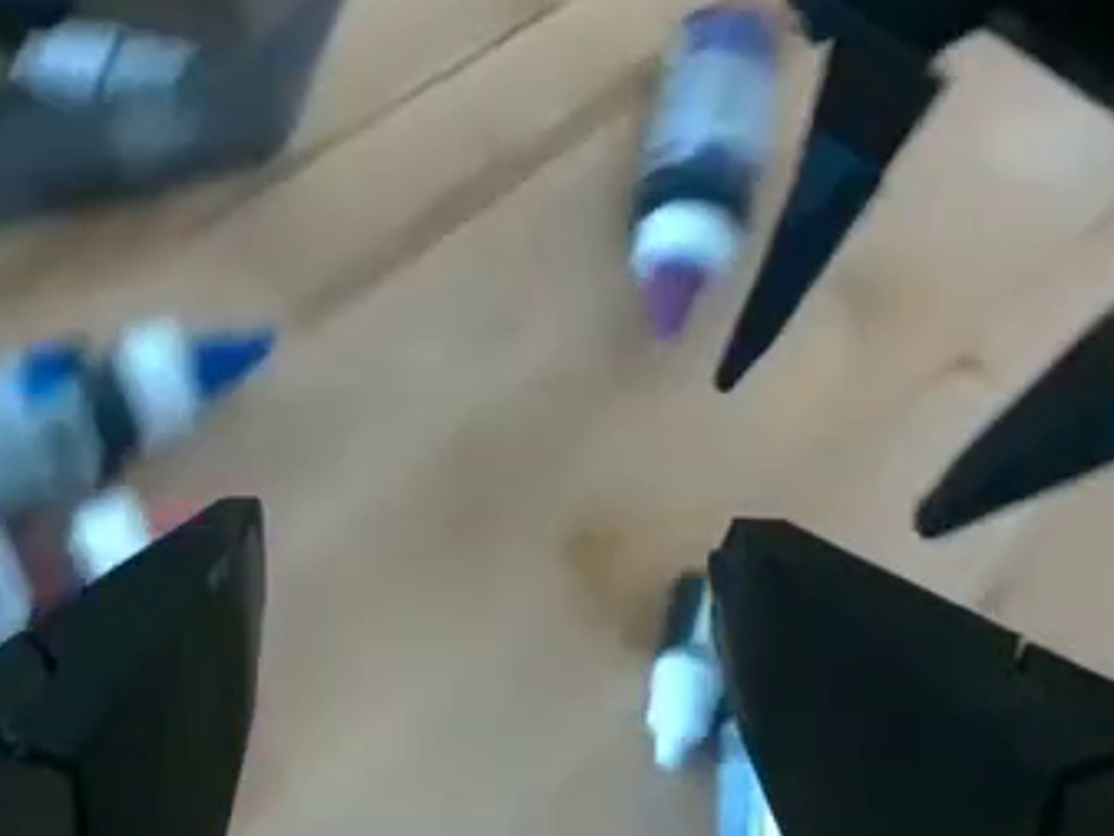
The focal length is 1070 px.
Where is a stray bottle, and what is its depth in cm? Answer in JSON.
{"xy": [709, 127], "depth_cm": 31.8}
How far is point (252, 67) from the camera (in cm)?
29.8
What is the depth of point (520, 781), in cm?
26.0
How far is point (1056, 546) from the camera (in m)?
0.32
